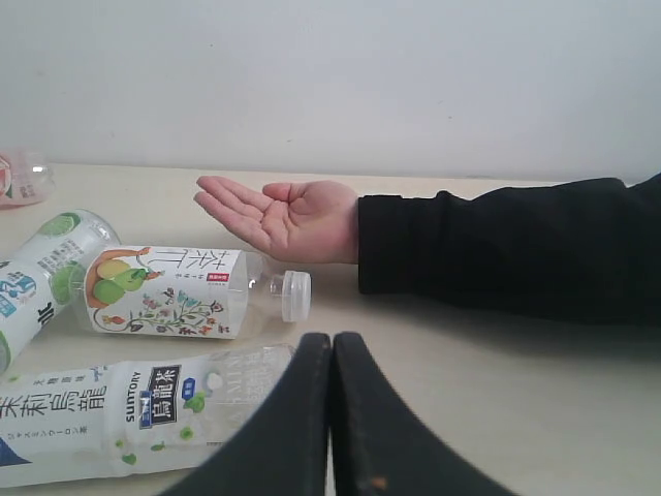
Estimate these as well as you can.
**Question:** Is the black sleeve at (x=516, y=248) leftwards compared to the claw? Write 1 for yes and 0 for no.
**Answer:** 0

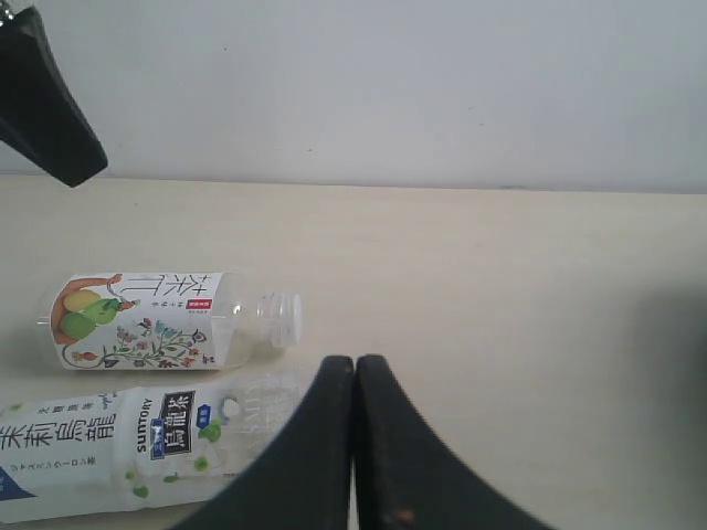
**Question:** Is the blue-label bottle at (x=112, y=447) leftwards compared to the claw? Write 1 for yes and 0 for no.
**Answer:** 1

